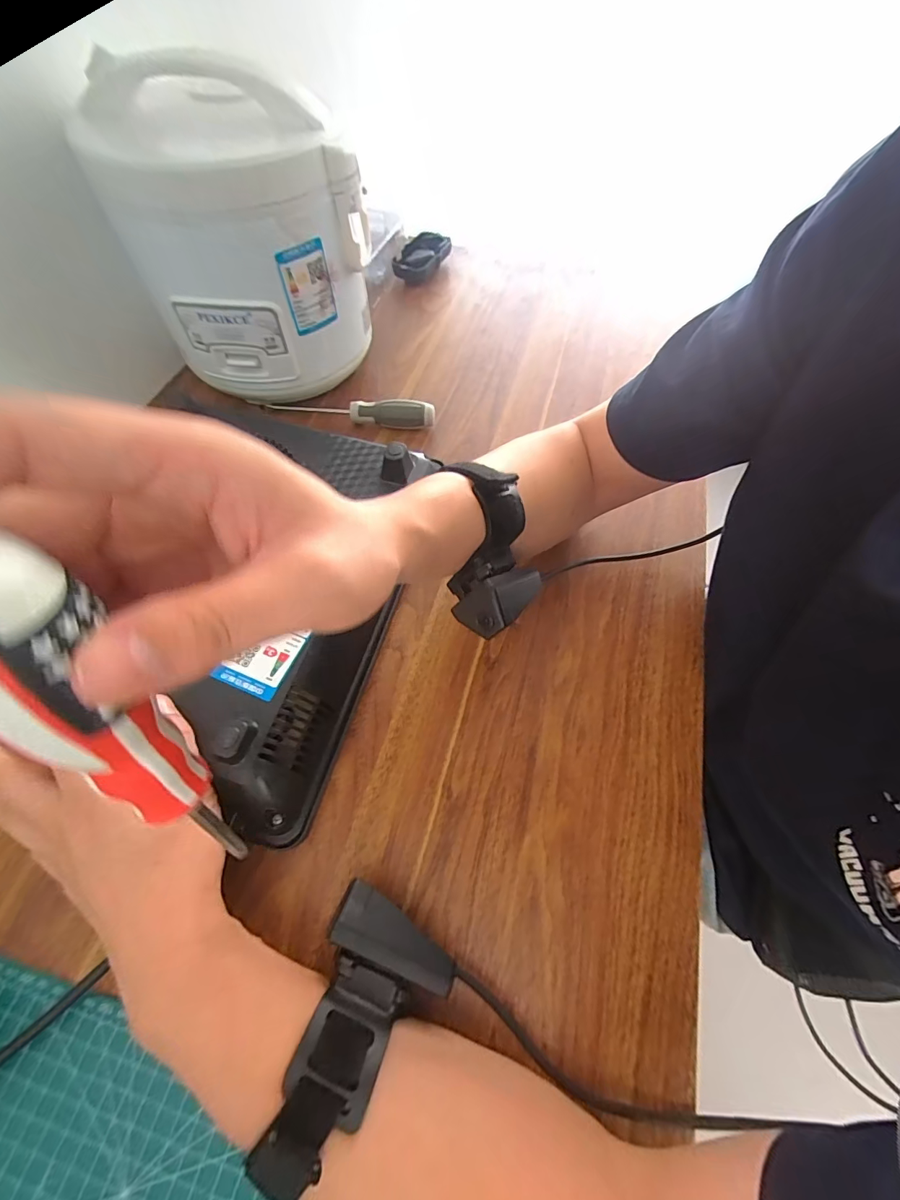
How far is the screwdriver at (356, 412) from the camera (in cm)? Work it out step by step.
Edge pixels: (269, 409), (435, 409)
Actual size parallel to the image plane ≈ 17.8 cm
Size in the image = 435 - 269 = 166 px
Focal length ≈ 430 px
Depth = focal length × actual size / size in the image = 430 × 17.8 / 166 = 46.1 cm
